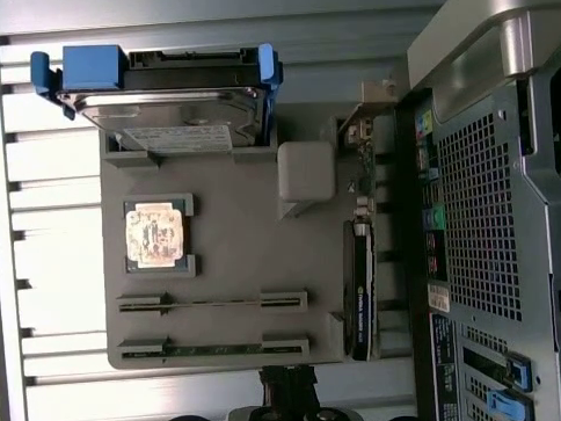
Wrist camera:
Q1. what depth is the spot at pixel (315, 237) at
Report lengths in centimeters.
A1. roughly 36.1 cm

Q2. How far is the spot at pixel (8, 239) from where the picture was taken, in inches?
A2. roughly 14.1 in

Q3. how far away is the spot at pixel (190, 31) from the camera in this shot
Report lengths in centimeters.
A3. roughly 37.9 cm

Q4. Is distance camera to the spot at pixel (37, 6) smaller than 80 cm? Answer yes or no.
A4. yes

